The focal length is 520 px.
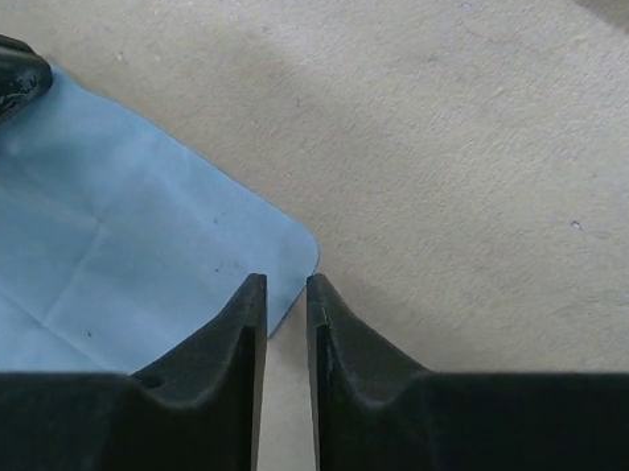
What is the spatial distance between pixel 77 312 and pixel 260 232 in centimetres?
7.6

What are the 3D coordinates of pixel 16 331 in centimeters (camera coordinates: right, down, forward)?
(-11.3, 3.7, 19.0)

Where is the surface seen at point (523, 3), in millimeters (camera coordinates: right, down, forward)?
(59, -66, 148)

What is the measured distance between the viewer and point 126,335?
0.183 m

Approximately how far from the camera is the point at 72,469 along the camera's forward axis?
0.100 ft

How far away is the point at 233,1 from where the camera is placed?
16.1cm

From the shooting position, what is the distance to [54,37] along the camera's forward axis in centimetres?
17.2

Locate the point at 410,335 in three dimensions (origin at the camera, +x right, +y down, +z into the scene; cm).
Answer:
(3.0, 3.2, 16.6)

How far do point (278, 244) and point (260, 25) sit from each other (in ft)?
0.227

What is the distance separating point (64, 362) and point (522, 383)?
191 mm

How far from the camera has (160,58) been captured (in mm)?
167

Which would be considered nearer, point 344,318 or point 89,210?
point 344,318

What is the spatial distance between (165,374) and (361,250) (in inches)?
3.79

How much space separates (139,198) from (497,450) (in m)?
0.161

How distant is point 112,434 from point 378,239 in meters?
0.135

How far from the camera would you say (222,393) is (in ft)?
0.219

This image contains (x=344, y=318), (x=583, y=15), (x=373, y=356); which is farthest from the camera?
(x=583, y=15)

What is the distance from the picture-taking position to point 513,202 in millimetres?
155

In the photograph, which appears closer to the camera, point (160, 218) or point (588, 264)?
point (588, 264)

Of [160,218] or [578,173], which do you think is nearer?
[578,173]

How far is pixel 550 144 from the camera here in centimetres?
15.2

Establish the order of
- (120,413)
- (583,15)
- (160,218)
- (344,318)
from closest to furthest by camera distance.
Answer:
1. (120,413)
2. (344,318)
3. (583,15)
4. (160,218)

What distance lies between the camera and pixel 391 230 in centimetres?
16.2
